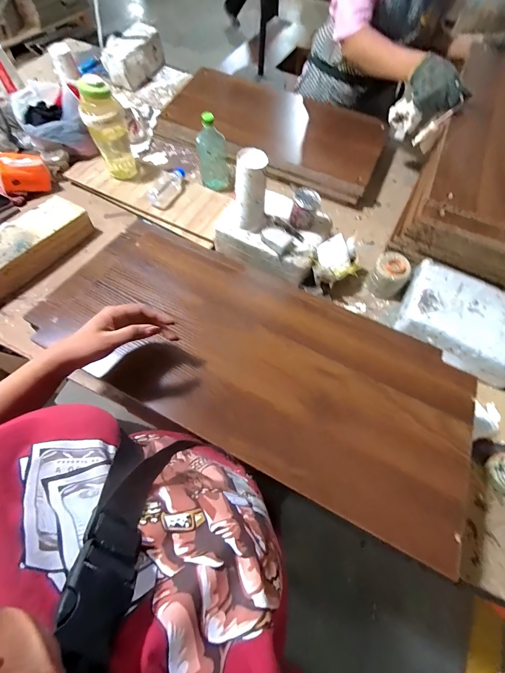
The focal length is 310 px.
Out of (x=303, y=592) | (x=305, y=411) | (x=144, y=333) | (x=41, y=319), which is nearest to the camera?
(x=144, y=333)

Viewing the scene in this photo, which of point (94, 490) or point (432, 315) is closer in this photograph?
point (94, 490)

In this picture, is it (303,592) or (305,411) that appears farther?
(303,592)

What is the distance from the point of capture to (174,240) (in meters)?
0.690

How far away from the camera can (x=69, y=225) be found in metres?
0.823

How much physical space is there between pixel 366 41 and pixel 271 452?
1.272 m

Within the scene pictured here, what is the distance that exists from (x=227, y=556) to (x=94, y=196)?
3.546ft

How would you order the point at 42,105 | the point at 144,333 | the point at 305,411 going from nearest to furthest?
1. the point at 144,333
2. the point at 305,411
3. the point at 42,105

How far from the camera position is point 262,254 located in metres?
0.780

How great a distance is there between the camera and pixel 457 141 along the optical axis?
75.0 cm

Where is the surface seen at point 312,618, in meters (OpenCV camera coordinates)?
(0.230, 1.074, 1.174)

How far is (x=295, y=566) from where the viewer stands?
51.03 inches

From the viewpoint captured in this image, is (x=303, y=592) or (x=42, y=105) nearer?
(x=42, y=105)

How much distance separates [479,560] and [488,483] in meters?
0.150

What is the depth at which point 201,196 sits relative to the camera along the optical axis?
3.073 feet

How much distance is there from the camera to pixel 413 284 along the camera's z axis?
80.2 cm

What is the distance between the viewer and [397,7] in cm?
90.3

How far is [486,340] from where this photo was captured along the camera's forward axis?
683 mm

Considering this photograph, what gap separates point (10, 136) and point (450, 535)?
5.213ft

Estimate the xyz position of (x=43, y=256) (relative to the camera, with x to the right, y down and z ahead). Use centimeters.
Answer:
(-54.6, -20.9, 80.4)

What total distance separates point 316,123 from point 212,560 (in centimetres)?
125.6

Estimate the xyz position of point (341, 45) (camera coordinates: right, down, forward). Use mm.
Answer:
(284, -928, 982)

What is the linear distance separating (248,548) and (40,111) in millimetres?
1285
